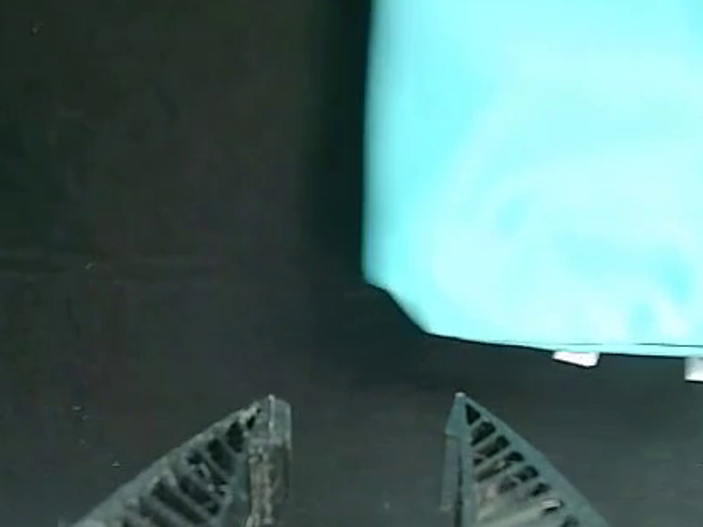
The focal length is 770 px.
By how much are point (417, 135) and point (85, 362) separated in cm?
14.0

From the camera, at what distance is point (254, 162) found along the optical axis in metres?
0.284

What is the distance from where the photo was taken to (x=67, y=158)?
276 mm

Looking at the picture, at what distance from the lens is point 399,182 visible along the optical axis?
253 millimetres

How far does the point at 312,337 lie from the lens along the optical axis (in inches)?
11.06

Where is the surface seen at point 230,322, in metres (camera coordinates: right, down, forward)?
(-0.044, 0.021, 0.278)

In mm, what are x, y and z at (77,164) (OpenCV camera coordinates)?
(-99, -36, 277)

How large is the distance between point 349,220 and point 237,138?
51mm

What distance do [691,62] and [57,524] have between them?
10.50 inches

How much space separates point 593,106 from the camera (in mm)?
260

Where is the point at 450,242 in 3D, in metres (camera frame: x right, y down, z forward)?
(0.031, -0.007, 0.249)

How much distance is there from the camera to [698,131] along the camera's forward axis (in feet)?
0.862

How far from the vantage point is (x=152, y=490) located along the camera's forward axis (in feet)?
0.340

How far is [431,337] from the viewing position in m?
0.286

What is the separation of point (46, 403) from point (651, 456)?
0.221m

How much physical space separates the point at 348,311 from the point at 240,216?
0.053 metres

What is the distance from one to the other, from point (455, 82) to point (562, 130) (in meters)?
0.038

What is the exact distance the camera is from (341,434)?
0.279 m
